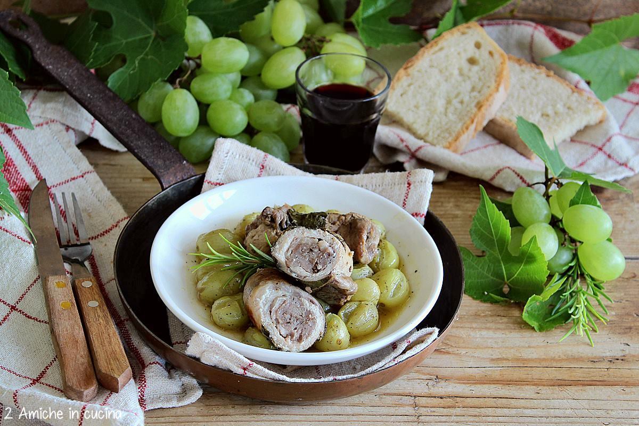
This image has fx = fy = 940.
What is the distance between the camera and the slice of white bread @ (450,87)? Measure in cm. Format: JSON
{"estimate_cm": 89.3}
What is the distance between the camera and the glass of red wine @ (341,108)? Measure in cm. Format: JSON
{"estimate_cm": 77.0}
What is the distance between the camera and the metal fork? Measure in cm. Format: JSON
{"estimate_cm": 62.0}
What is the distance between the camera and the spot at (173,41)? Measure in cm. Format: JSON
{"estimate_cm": 79.3}
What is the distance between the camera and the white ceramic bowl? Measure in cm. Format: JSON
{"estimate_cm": 70.5}
